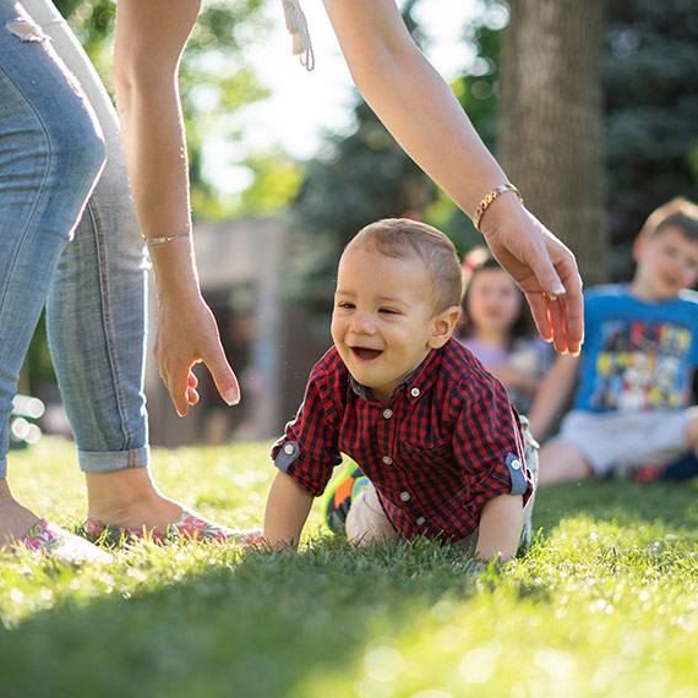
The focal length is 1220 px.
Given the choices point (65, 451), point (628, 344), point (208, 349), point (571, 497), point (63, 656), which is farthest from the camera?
point (65, 451)

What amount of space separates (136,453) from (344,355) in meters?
0.59

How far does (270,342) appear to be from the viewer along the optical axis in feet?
88.3

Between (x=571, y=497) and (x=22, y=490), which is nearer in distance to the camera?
(x=22, y=490)

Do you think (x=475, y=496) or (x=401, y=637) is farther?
(x=475, y=496)

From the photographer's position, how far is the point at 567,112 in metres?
8.34

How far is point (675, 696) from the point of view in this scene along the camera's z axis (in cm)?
140

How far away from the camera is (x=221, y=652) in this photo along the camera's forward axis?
4.69 ft

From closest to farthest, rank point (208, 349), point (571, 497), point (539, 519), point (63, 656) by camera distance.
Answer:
1. point (63, 656)
2. point (208, 349)
3. point (539, 519)
4. point (571, 497)

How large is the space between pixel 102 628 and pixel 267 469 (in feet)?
13.1

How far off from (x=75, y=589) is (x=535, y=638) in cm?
69

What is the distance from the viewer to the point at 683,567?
274cm

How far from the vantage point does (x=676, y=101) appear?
18.7 meters

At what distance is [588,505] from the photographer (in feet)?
15.1

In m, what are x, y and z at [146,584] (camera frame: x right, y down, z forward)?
(-0.32, 0.37, 1.93)

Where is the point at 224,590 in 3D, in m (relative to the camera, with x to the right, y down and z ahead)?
(-0.19, 0.37, 1.88)

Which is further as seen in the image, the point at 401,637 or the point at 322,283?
the point at 322,283

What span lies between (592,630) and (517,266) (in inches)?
44.4

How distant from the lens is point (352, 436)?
9.33ft

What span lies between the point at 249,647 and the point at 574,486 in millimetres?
4227

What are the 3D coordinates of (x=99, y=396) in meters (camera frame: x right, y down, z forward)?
(-0.59, 0.11, 2.87)

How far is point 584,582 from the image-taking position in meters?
2.30

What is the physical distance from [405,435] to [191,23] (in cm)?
103
